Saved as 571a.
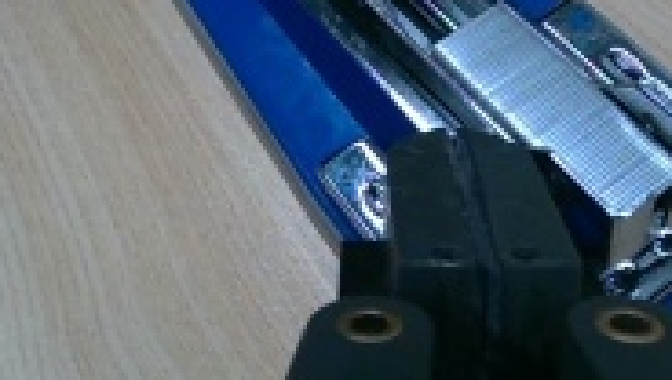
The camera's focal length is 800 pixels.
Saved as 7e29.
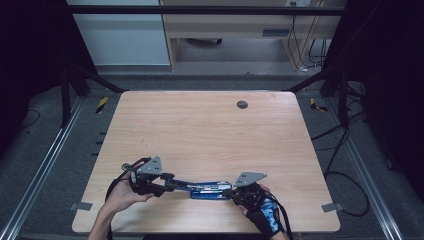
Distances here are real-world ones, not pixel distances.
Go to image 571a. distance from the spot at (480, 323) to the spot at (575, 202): 25 millimeters.
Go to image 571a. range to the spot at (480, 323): 74 millimeters.
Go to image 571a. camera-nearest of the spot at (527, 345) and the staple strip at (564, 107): The spot at (527, 345).
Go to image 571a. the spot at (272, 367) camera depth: 127 millimeters.
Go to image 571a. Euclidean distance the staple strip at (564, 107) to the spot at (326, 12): 46 millimeters.
